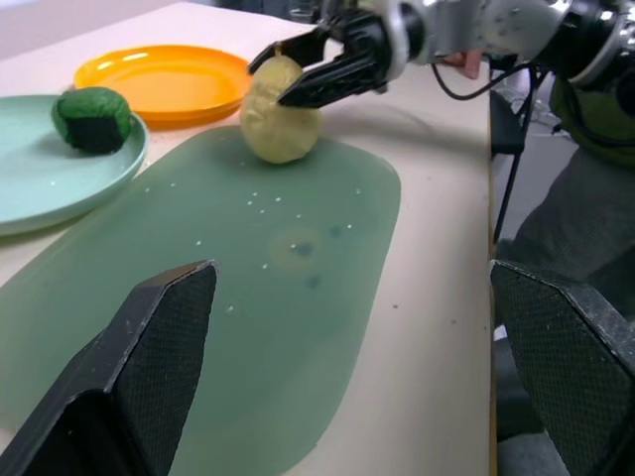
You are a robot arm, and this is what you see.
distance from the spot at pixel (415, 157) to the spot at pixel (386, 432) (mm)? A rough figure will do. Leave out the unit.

269

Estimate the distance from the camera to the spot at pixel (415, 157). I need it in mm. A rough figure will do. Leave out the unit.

382

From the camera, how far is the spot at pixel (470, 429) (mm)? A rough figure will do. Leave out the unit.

192

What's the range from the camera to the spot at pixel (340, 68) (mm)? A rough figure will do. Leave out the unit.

297

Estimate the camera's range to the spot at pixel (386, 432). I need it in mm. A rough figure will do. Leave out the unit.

187

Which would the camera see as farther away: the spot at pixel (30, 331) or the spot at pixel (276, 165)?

spot at pixel (276, 165)

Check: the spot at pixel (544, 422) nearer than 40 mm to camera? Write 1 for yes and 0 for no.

0

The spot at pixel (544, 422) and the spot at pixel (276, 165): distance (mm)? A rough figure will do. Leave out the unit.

297

